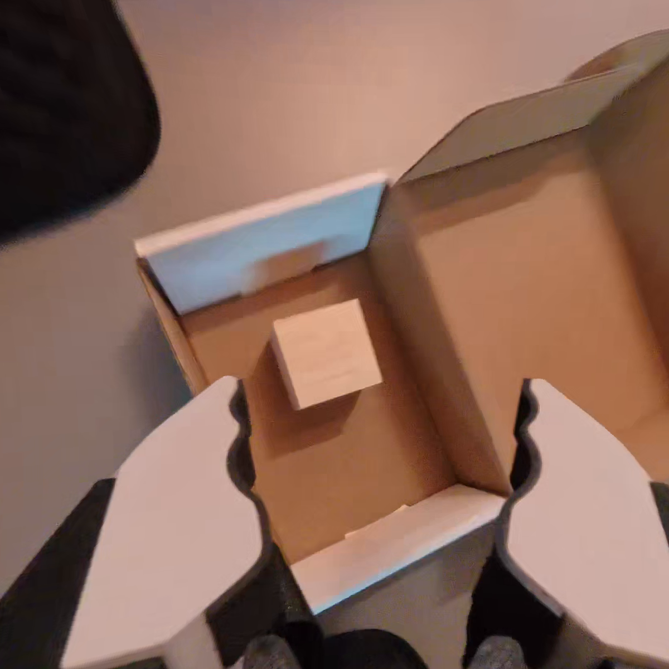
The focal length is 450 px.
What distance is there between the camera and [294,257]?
0.736ft

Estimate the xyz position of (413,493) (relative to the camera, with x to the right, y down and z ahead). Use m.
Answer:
(0.044, 0.089, 0.231)

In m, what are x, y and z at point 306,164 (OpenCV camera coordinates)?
(-0.011, -0.084, 0.256)

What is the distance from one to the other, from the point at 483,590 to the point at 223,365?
0.604 ft

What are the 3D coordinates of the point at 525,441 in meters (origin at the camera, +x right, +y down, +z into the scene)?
(0.043, 0.024, 0.092)

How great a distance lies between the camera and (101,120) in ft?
0.726

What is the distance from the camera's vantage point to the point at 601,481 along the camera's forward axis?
79 millimetres

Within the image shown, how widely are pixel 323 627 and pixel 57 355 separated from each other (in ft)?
0.598

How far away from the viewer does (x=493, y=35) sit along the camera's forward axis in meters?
0.289

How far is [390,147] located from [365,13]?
0.072 meters

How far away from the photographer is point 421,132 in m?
0.271

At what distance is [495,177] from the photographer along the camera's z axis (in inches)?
8.27

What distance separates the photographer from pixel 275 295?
0.238 metres

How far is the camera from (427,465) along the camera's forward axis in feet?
0.769

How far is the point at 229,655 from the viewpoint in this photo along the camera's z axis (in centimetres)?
6.5
